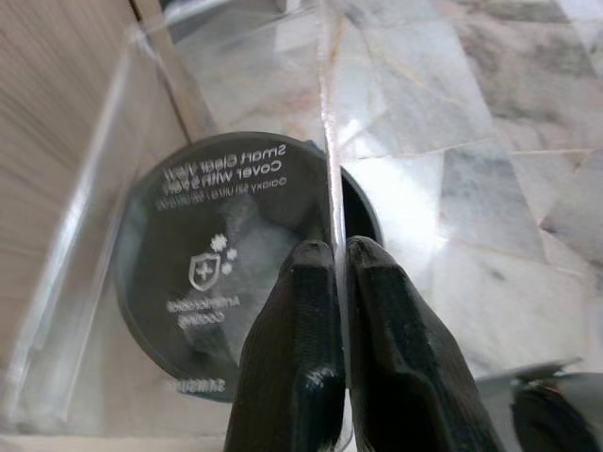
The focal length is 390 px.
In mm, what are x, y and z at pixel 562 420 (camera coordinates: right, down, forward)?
(201, 151, 299)

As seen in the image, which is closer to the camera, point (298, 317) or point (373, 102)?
point (298, 317)

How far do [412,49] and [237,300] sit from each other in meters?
0.932

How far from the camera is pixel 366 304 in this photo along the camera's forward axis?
2.74 inches

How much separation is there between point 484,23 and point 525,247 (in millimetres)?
555

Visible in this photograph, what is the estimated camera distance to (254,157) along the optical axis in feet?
0.389

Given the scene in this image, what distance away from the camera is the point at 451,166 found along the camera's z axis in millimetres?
821

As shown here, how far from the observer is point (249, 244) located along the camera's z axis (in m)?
0.113

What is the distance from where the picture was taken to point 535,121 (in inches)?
34.34

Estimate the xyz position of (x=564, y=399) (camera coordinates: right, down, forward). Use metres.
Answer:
(0.209, 0.139, 0.309)

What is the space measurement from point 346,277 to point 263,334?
0.025 meters

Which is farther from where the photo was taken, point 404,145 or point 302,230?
point 404,145

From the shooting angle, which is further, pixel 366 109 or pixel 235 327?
pixel 366 109

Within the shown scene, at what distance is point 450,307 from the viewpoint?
73.7 cm

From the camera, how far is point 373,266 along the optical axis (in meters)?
0.076

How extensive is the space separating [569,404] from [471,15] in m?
0.928

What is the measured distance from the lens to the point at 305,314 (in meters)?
0.063

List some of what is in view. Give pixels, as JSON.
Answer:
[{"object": "bin", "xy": [171, 283]}]
